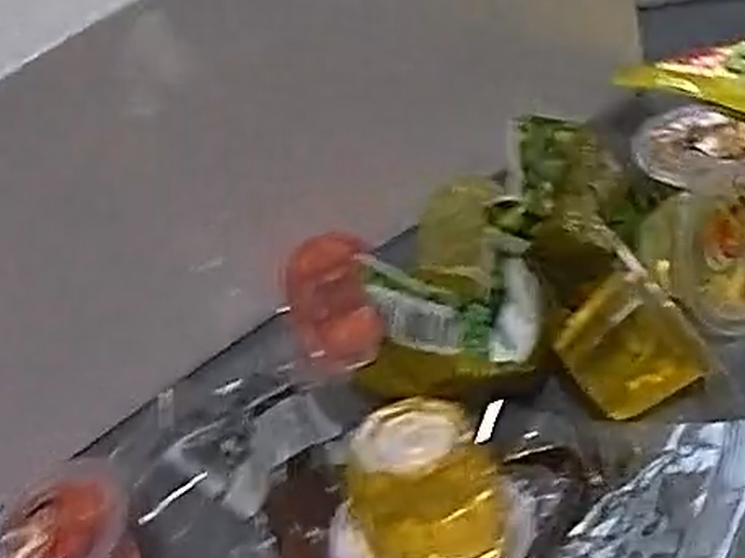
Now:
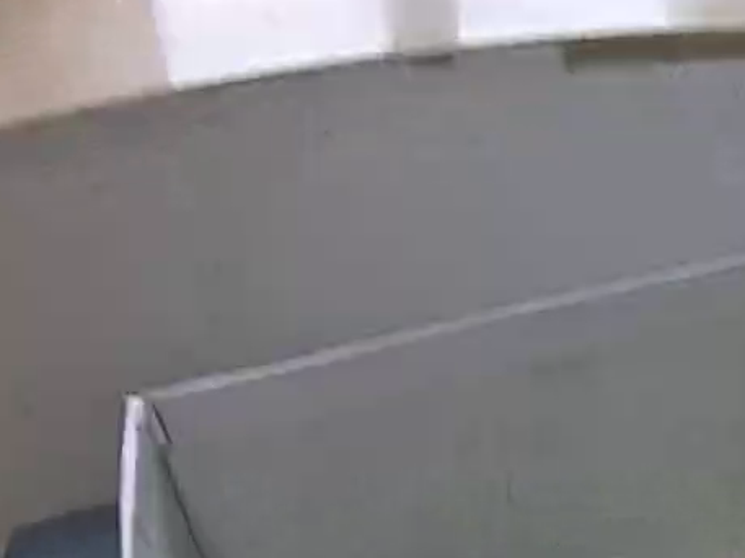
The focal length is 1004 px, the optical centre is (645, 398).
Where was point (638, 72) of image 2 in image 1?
out of view
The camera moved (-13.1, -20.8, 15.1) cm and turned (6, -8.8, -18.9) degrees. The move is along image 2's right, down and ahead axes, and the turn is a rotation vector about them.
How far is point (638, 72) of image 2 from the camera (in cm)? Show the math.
Match in image 1: out of view, so can't triangulate
Depth ≈ 35.6 cm
